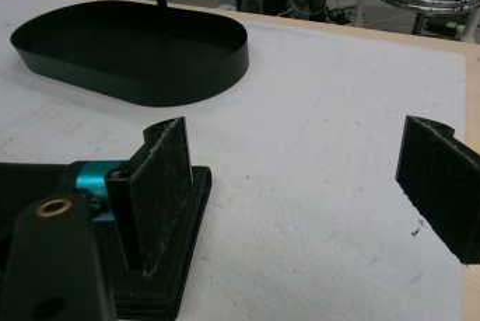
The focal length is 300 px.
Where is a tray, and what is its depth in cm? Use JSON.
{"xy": [147, 86], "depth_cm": 26.8}
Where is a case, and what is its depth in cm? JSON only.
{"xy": [170, 276], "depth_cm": 15.4}
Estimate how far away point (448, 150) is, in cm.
8.8
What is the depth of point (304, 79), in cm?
30.9
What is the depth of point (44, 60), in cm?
31.3
